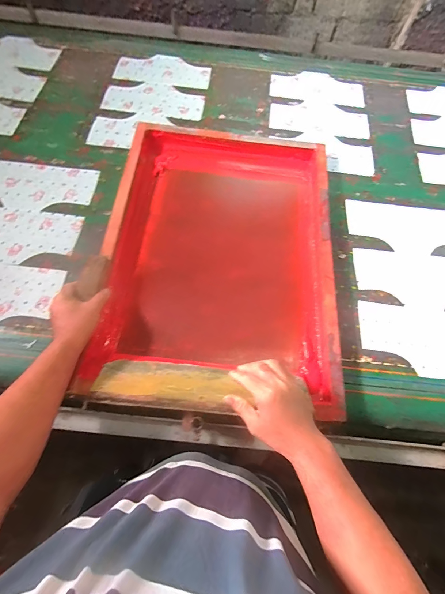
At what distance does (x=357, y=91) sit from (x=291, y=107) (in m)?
0.256

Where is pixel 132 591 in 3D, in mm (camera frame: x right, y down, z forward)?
(-71, 231, 223)

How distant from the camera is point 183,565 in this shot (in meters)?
0.256

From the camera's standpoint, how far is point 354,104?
0.948 m

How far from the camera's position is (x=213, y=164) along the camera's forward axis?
81.8 cm

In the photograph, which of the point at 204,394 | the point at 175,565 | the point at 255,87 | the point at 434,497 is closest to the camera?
the point at 175,565

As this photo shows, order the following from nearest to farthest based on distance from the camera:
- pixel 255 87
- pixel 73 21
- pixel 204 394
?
pixel 204 394 < pixel 255 87 < pixel 73 21

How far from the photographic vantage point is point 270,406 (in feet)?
1.347

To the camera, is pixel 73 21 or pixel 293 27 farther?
pixel 293 27

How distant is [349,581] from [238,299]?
0.474m

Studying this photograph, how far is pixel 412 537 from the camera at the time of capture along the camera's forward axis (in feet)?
4.295

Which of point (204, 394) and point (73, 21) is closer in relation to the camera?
point (204, 394)

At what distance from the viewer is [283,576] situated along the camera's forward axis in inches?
10.56

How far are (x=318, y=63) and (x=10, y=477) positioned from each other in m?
1.398

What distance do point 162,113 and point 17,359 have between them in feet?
2.626

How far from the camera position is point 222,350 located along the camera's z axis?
0.600m

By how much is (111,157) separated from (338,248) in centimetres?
67.8

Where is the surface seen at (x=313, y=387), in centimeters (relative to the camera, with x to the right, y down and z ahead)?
(18.4, 18.3, 57.3)

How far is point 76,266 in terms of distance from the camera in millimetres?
664

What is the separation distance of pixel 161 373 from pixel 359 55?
1.940m

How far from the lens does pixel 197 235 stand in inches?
28.77

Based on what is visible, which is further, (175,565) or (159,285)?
(159,285)

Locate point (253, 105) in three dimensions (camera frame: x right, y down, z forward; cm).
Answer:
(10.3, -62.8, 93.1)
